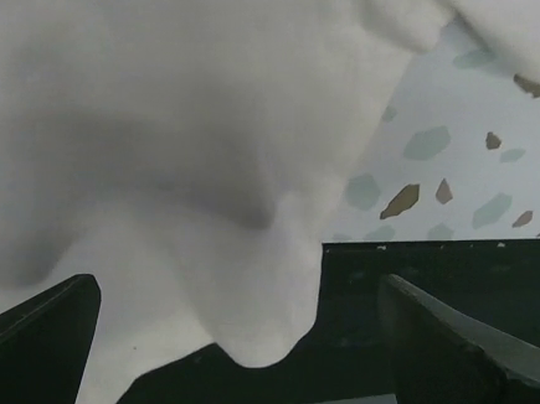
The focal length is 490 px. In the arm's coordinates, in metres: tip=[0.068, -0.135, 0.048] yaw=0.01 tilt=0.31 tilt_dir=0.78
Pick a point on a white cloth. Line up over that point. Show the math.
White cloth: at (134, 94)
Going straight down, the gripper lands at: (214, 206)
Gap right in the picture ≈ -0.023 m
Gap up in the picture ≈ 0.047 m
Picture right, in the arm's axes = (cos(yaw), sin(yaw)) = (cos(0.01), sin(0.01)) = (1.000, 0.010)
Picture up, in the arm's axes = (-sin(yaw), cos(yaw)) = (-0.010, 1.000)
Move = gap right × picture right + gap up × picture up = -0.023 × (1.000, 0.010) + 0.047 × (-0.010, 1.000) = (-0.023, 0.047) m
New position = tip + move = (0.068, -0.135) + (-0.023, 0.047) = (0.045, -0.088) m
Distance to move = √((-0.023)² + 0.047²) = 0.052 m
Lined up already (within 0.02 m)? 0.052 ≥ 0.02, so no
